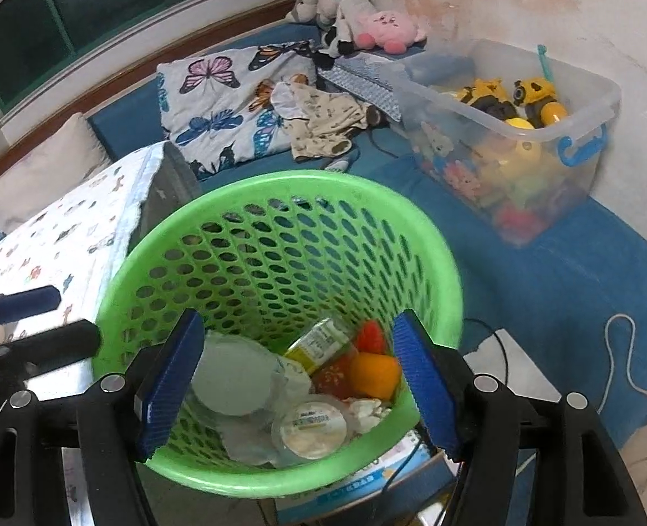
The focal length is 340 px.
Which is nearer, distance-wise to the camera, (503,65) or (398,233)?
(398,233)

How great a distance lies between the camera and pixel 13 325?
29.4 cm

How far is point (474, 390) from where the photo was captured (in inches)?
3.06

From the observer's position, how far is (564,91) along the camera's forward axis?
0.47 meters

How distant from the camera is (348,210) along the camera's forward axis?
0.31 meters

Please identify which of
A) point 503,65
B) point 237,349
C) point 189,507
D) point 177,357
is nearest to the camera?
point 177,357

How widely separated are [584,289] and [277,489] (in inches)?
21.68

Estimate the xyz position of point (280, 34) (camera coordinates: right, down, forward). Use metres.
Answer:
(-0.157, -0.883, 1.109)

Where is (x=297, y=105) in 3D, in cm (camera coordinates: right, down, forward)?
(-7.7, -50.4, 101.2)

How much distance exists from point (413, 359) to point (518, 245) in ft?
1.82

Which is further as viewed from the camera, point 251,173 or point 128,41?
point 128,41

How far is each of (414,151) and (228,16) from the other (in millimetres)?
1551

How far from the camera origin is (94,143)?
1.05 meters

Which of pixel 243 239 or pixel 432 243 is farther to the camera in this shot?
pixel 243 239

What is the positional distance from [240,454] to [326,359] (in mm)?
143

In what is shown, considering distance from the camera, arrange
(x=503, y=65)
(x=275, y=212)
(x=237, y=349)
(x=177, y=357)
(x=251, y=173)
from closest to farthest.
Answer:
(x=177, y=357)
(x=237, y=349)
(x=275, y=212)
(x=503, y=65)
(x=251, y=173)

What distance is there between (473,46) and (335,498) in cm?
95.9

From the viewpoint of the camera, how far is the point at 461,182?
610mm

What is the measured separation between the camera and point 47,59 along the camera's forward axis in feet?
4.33

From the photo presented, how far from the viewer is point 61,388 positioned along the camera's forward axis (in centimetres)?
21.6

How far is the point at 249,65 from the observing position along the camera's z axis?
3.431 ft

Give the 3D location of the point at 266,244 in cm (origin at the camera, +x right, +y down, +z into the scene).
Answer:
(-5.9, -1.9, 35.7)

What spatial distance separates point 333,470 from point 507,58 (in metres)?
0.83
